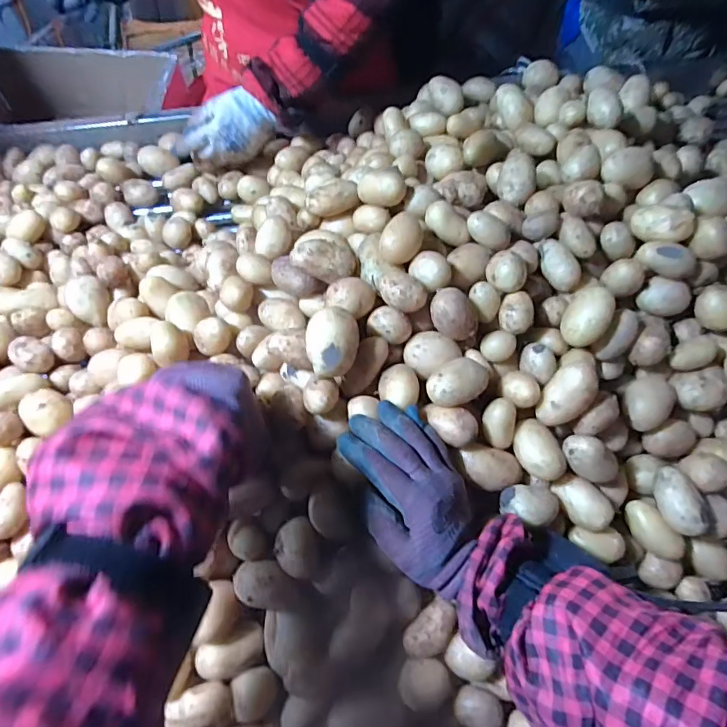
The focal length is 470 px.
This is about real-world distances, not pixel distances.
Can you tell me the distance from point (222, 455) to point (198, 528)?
4.3 centimetres

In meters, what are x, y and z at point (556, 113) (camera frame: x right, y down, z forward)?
(0.260, -0.336, 0.631)

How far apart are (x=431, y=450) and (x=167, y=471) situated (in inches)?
8.84

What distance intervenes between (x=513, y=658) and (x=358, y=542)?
148 mm

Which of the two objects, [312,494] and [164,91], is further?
[164,91]

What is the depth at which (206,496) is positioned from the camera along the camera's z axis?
0.923ft

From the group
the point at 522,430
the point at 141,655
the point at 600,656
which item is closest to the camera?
the point at 141,655

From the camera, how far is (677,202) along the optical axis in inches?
19.11

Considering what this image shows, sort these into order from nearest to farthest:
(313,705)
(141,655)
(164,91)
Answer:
(141,655) < (313,705) < (164,91)

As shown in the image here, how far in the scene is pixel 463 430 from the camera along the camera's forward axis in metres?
0.425

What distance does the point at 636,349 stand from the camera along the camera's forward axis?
470mm

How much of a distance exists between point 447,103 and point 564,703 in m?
0.738

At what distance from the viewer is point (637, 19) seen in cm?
84.5

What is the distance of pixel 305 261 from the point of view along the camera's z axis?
0.466 metres

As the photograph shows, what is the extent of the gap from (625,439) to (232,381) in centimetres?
39.2

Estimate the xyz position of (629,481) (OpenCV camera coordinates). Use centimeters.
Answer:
(26.9, 11.9, 47.6)

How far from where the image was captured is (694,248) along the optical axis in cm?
47.1

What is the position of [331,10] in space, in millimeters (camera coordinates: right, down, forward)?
(-41, -455, 605)

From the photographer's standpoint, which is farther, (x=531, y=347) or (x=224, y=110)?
(x=224, y=110)

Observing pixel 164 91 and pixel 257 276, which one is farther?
pixel 164 91

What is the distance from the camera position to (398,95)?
0.785 metres

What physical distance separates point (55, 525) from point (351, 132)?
74.3cm

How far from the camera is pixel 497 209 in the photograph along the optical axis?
0.505 m
